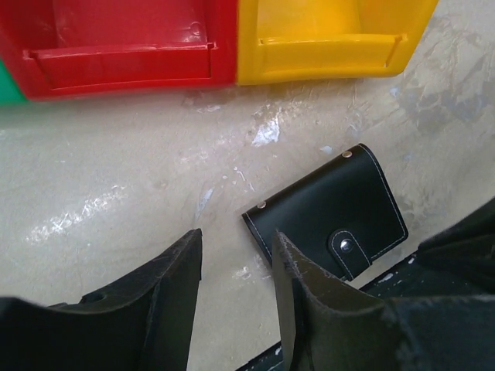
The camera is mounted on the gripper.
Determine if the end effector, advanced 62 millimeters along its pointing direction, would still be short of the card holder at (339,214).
No
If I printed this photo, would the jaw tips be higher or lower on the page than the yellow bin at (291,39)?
Lower
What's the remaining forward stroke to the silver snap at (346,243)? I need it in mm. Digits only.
29
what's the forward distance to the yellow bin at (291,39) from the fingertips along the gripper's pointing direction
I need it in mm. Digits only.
105
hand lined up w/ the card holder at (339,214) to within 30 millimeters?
No
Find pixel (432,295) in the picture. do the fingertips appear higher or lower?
Higher
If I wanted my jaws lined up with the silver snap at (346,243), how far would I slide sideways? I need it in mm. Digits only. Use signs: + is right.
+73
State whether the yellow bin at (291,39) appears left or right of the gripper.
right
